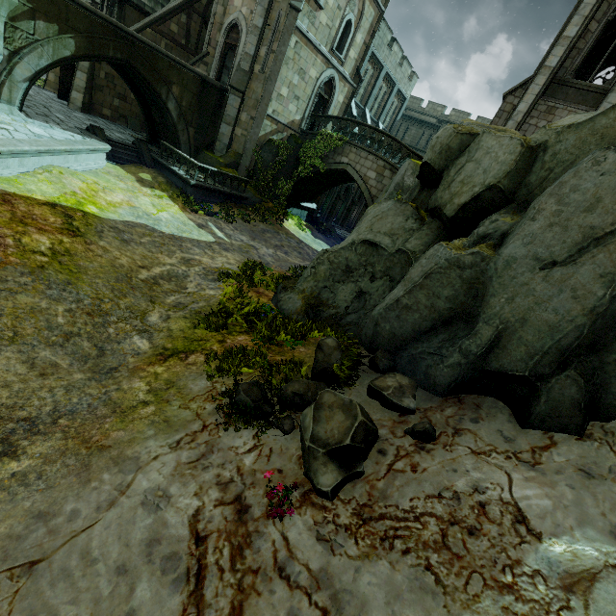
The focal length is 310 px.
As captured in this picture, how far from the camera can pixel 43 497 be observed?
367cm

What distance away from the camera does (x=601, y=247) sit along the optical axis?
395cm

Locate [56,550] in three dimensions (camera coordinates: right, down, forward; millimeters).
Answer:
(-2662, 2560, 3258)

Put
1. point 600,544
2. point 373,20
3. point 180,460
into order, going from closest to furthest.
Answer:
point 600,544, point 180,460, point 373,20

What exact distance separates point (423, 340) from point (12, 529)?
20.0 feet

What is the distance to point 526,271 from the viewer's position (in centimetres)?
458

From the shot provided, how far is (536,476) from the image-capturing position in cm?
373

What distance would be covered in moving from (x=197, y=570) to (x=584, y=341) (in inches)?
209

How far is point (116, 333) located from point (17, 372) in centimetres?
196

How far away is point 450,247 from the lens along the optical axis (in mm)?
5434

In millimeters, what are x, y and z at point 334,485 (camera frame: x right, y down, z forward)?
(320, 2149, 3727)

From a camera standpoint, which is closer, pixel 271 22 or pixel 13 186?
pixel 13 186

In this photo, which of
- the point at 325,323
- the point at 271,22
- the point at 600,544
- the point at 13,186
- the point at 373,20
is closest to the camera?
the point at 600,544

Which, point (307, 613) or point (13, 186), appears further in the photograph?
point (13, 186)

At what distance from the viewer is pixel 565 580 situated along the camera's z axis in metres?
2.96

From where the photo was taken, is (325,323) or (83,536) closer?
(83,536)

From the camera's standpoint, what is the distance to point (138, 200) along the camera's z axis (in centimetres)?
1355

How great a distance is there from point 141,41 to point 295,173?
10.5 m

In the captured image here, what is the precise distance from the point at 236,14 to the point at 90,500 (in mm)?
25249

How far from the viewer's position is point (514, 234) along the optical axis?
5.00 metres

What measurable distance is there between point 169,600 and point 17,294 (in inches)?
248

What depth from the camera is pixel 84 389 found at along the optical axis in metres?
5.33

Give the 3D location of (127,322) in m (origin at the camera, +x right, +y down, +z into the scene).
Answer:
(-4.30, 0.36, 7.33)
